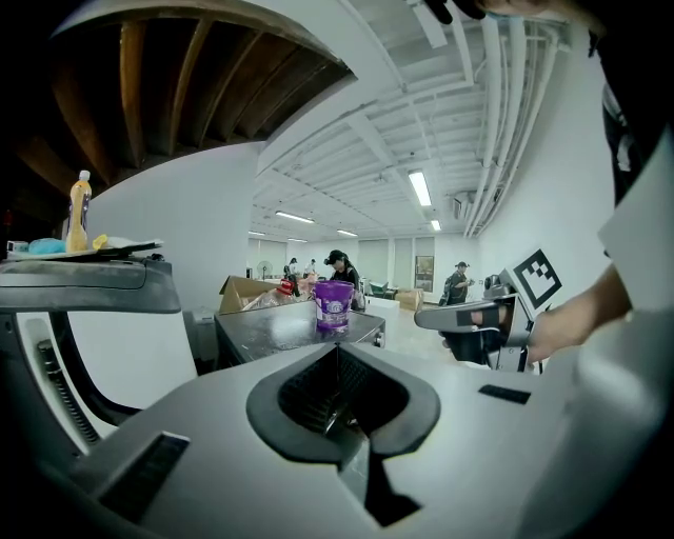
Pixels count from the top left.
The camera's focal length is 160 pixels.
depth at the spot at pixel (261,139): 1418 millimeters.
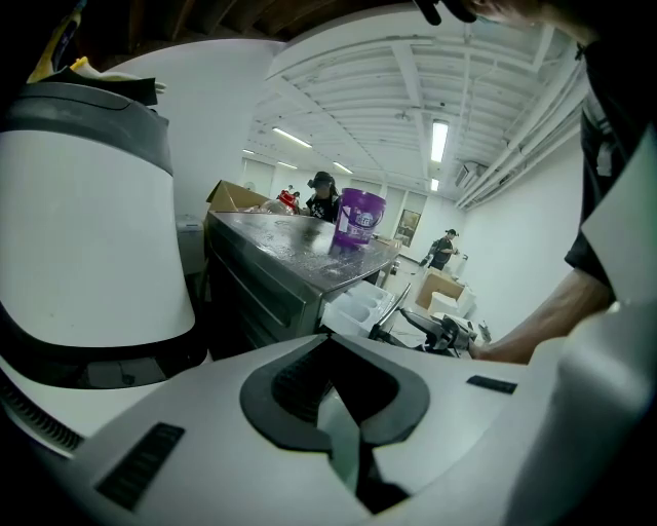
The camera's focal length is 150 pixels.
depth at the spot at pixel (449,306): 1894 millimeters.
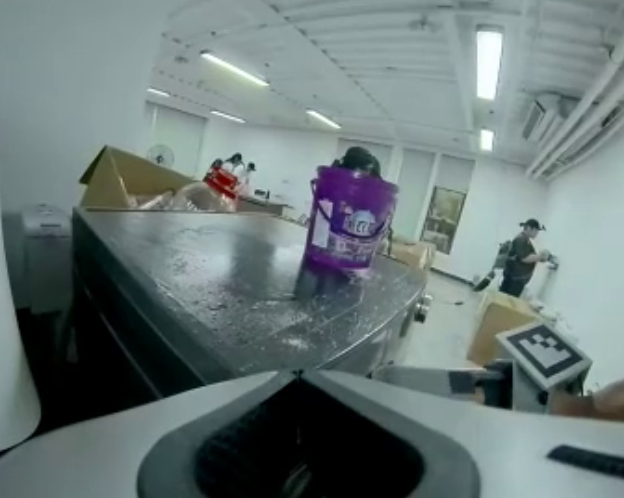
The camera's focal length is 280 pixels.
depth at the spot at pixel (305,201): 4389 millimeters.
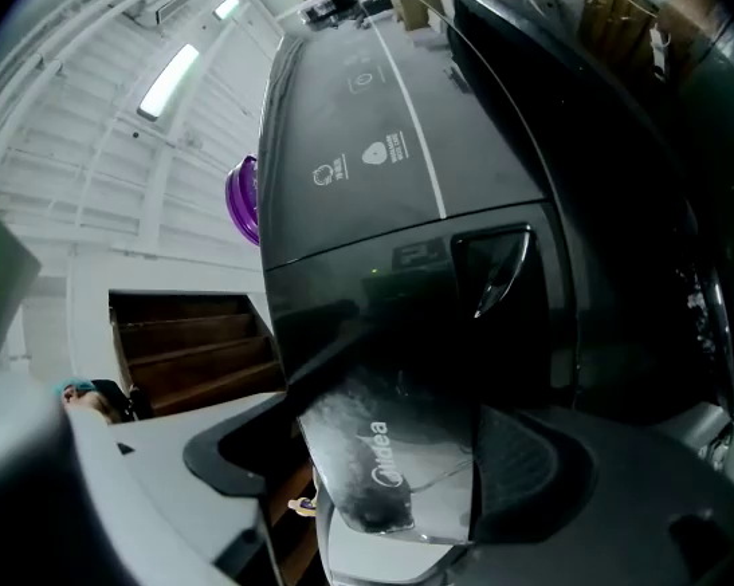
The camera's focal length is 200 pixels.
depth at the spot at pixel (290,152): 88 millimeters.
